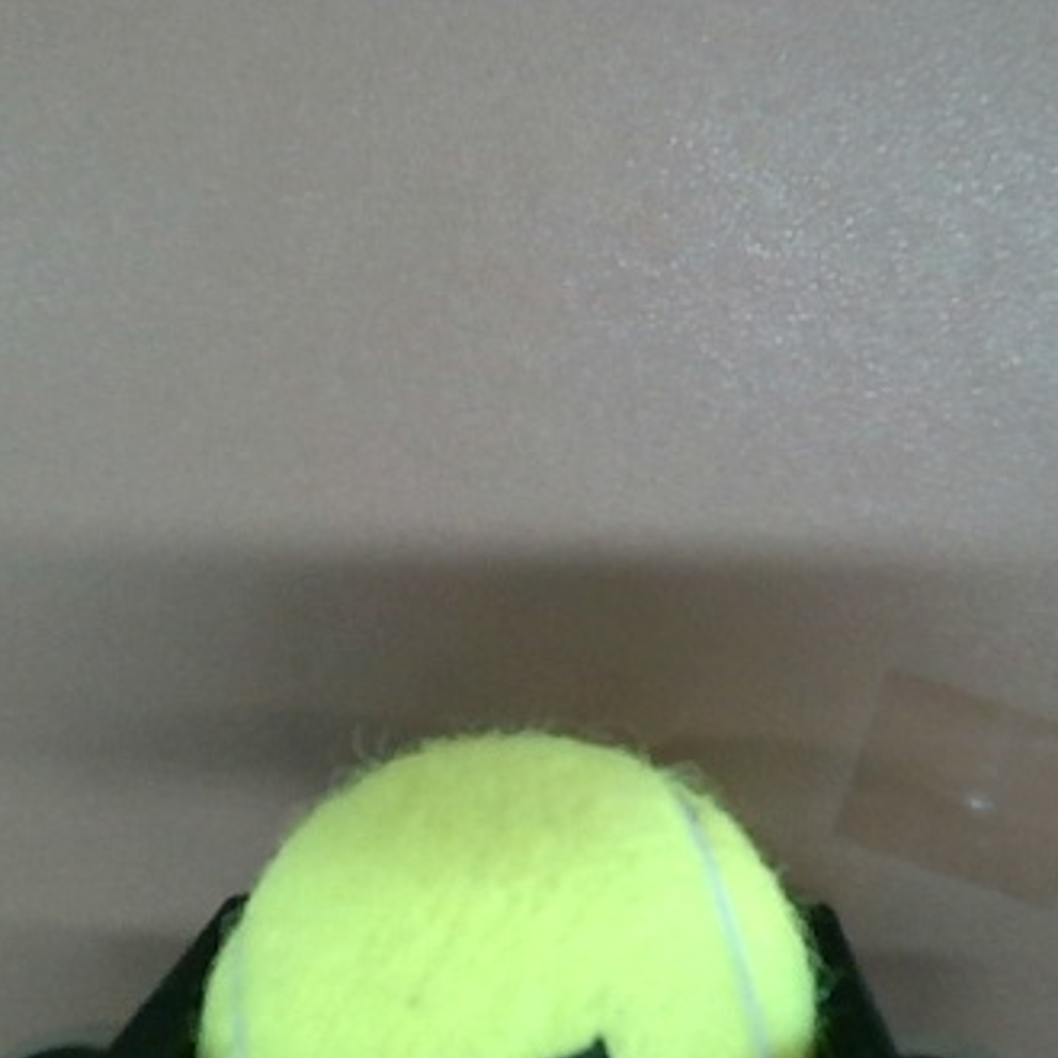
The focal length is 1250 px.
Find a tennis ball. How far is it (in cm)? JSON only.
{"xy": [508, 1030], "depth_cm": 10.7}
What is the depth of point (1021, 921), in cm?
15.6
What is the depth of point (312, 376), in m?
0.163
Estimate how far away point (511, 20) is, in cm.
15.9
